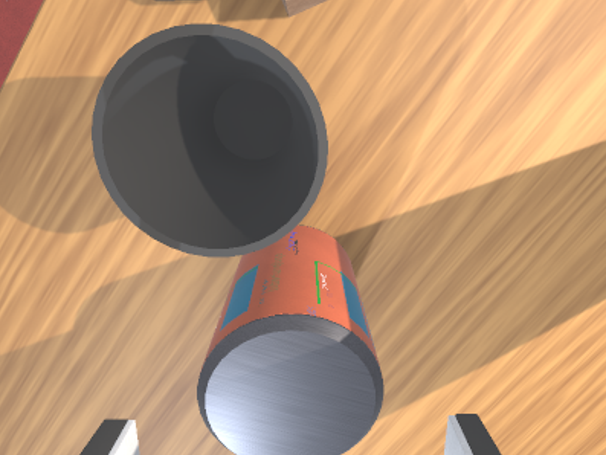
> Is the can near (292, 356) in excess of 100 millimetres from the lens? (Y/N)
Y
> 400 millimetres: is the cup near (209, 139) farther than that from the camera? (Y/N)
N
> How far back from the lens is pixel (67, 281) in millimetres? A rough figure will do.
265
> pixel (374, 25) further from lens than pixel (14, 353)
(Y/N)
N
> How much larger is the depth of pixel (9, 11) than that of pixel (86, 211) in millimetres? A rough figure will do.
757
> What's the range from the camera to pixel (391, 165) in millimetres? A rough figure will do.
239
